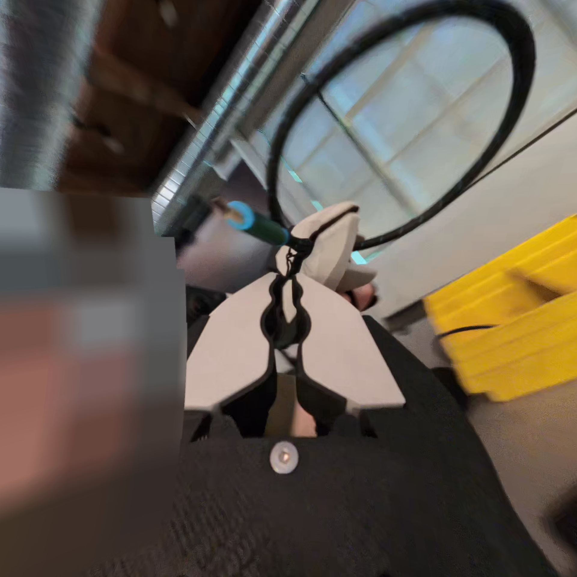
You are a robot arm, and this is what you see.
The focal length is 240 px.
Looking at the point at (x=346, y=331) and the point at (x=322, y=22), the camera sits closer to the point at (x=346, y=331).
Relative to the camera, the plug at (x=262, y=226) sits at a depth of 10.6 cm.
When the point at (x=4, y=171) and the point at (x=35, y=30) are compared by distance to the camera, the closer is the point at (x=35, y=30).
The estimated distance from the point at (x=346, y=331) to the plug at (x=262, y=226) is 5.7 cm.
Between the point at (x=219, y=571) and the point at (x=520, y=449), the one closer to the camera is the point at (x=219, y=571).
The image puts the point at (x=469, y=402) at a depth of 34.6 cm.
